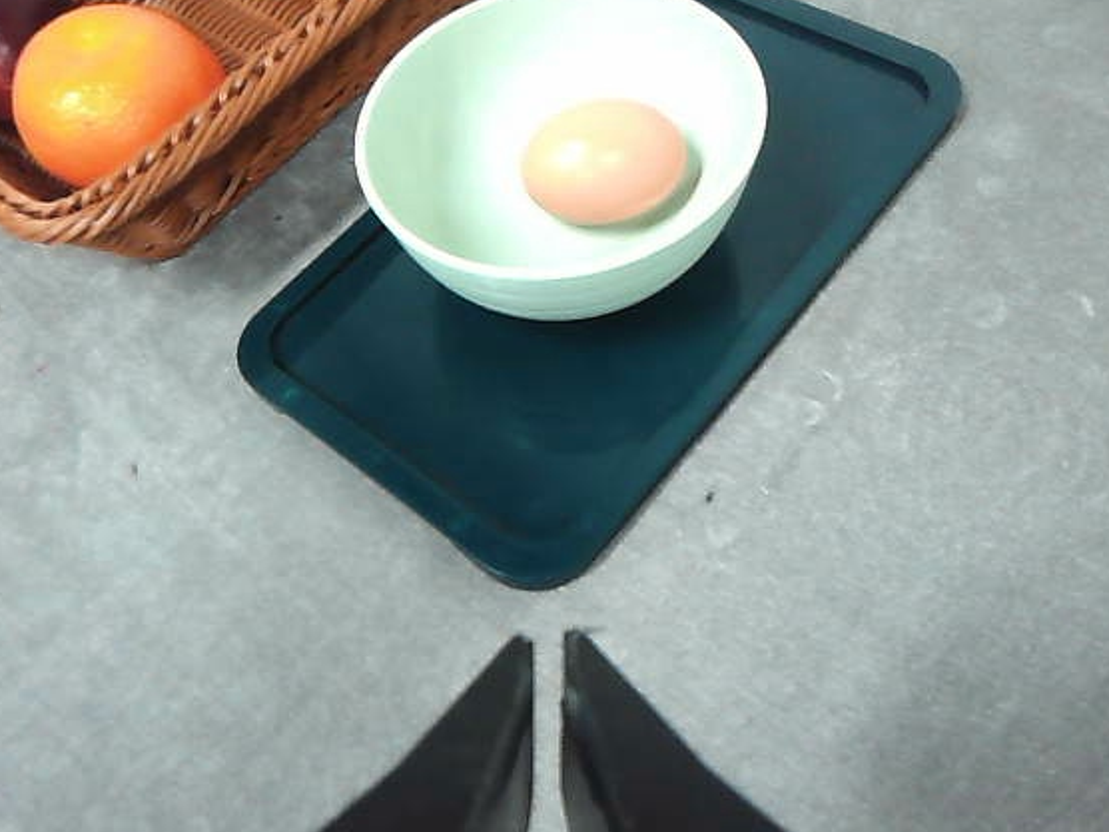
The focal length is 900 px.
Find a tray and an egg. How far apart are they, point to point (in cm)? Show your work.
Tray: pixel (521, 433), depth ≈ 31.0 cm
Egg: pixel (605, 160), depth ≈ 31.2 cm
Offset across the image ≈ 9.9 cm
Depth offset = 31.2 - 31.0 = 0.2 cm
Distance = sqrt(offset across the image^2 + depth offset^2) = sqrt(9.9^2 + 0.2^2) = 9.9 cm
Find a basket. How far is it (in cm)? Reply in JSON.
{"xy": [304, 38], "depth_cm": 33.2}
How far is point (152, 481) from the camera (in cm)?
32.5
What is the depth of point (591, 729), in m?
0.095
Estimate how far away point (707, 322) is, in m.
0.321
